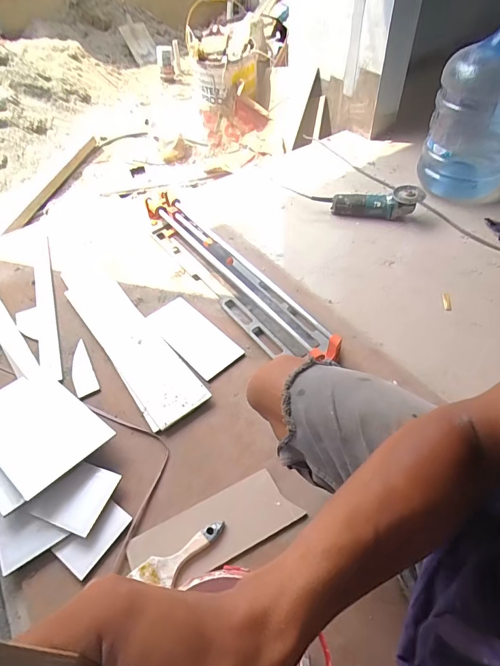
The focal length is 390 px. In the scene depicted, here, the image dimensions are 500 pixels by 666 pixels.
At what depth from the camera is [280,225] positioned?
4.278 ft

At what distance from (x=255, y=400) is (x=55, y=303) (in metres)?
0.703

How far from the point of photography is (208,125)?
1.844 m

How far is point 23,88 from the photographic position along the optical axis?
6.114ft

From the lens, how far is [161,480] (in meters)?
0.711

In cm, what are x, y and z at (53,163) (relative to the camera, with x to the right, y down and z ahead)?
(-88.4, -76.2, 177.1)

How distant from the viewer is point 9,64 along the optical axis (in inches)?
75.37

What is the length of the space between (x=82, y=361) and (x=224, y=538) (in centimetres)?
48.9

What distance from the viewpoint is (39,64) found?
2.072m

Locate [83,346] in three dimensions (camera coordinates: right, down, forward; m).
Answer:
(-0.382, 0.032, 0.903)

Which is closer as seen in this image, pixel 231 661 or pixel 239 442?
pixel 231 661

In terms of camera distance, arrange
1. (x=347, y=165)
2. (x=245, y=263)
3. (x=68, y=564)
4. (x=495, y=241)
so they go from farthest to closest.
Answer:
(x=347, y=165) > (x=495, y=241) > (x=245, y=263) > (x=68, y=564)

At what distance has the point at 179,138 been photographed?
1802 millimetres

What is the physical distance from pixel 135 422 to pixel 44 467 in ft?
0.573

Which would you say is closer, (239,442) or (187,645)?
(187,645)

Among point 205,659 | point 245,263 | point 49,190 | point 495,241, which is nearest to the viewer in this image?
point 205,659

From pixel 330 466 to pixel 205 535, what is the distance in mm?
293

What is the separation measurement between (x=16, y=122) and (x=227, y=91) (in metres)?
0.959

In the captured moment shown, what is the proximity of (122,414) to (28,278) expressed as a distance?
1.775 ft

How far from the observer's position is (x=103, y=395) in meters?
0.829

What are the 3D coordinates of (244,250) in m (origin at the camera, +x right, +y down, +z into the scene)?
(-0.015, -0.238, 1.134)

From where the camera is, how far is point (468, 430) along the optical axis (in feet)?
0.992
